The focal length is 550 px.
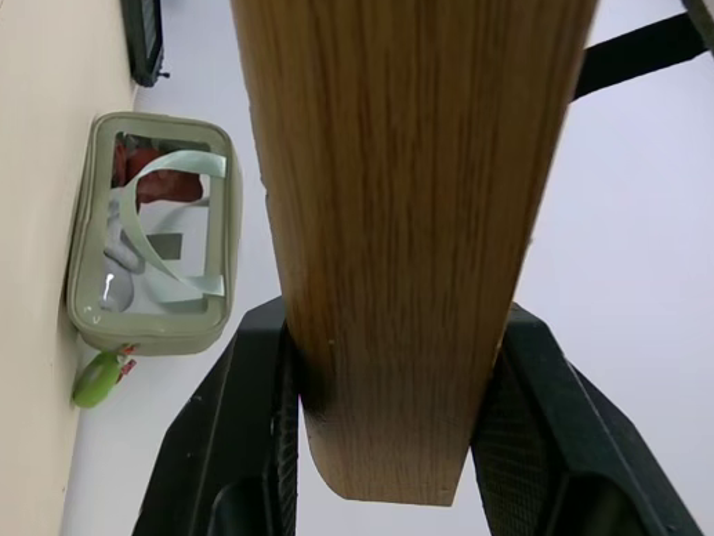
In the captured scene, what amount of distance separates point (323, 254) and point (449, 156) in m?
0.018

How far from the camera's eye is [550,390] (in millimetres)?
66

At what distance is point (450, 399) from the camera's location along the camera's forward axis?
77 millimetres

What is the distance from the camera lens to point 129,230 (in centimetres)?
49.2

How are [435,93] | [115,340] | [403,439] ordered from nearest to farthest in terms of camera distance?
1. [435,93]
2. [403,439]
3. [115,340]

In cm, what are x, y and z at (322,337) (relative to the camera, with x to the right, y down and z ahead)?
(-0.4, 0.9, 7.0)

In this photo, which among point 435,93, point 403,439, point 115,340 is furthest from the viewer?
point 115,340

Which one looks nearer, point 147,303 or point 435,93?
point 435,93

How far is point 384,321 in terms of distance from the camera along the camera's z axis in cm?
6.7

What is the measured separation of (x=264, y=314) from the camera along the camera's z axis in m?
0.082

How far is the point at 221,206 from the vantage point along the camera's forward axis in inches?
21.22

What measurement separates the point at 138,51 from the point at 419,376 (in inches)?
26.42

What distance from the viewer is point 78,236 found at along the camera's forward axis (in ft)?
1.503

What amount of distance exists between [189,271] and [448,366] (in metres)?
0.476

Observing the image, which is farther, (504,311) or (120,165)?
(120,165)

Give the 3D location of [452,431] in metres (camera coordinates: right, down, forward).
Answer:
(0.014, 0.025, 0.084)

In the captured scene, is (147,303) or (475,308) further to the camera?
(147,303)

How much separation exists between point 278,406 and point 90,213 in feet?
1.532

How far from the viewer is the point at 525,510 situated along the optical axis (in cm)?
6.6

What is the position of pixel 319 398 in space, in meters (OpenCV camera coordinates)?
(-0.006, 0.019, 0.081)

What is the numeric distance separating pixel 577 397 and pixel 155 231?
1.681 ft

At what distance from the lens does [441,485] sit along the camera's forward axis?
9.9cm

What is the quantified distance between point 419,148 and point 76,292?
45.5 cm
